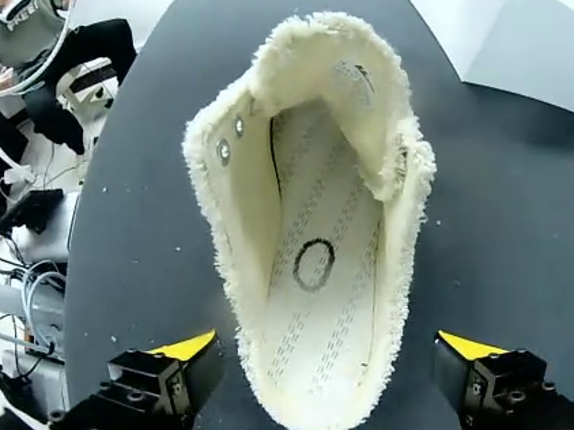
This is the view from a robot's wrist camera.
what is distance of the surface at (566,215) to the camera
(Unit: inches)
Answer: 6.9in
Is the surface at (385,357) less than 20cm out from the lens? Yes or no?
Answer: yes
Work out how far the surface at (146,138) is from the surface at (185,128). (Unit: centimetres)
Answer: 4.1cm
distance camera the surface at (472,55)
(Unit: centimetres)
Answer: 21.0cm
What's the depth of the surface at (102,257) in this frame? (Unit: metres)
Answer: 0.193m
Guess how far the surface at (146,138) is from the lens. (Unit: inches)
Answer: 9.2in
